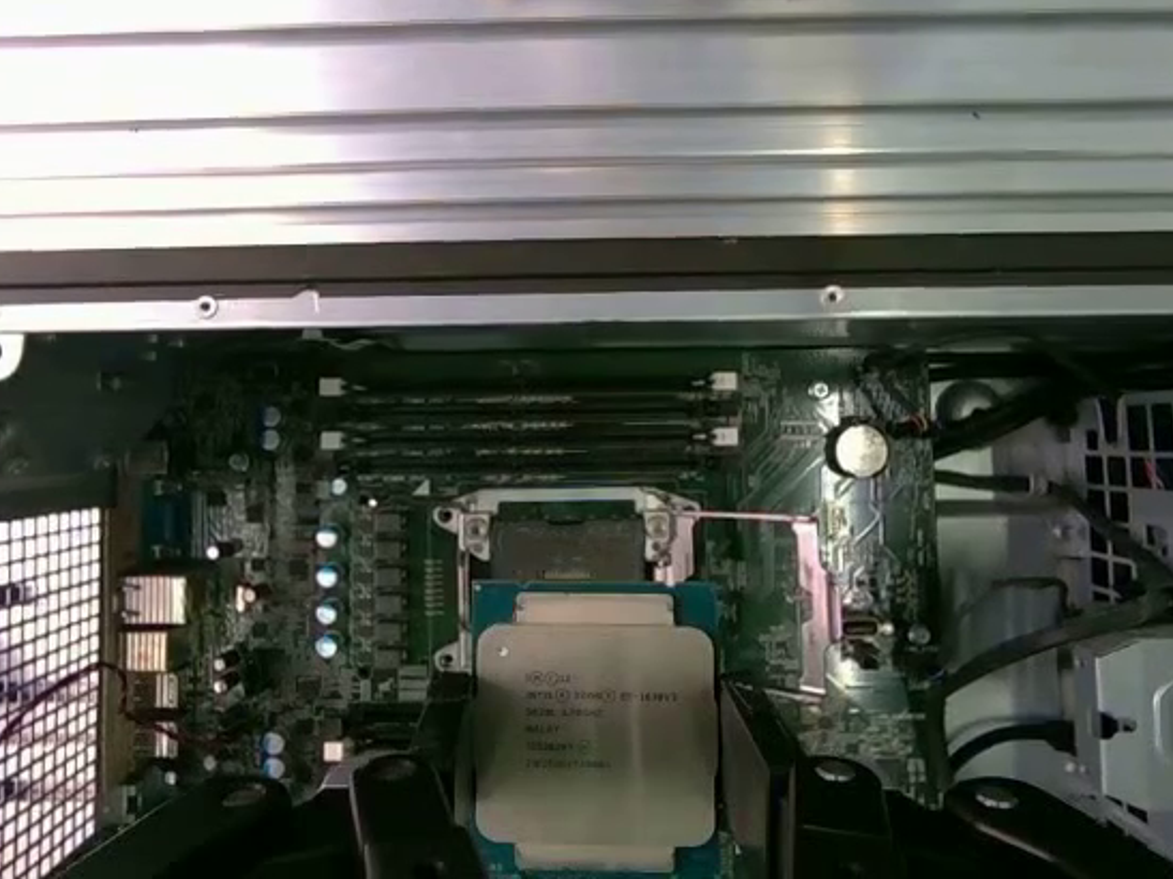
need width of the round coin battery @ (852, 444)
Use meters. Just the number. 0.024
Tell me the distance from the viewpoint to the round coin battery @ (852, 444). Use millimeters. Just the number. 325
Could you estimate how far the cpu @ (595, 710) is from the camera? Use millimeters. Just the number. 153
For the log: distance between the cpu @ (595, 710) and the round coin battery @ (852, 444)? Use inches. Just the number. 8.1
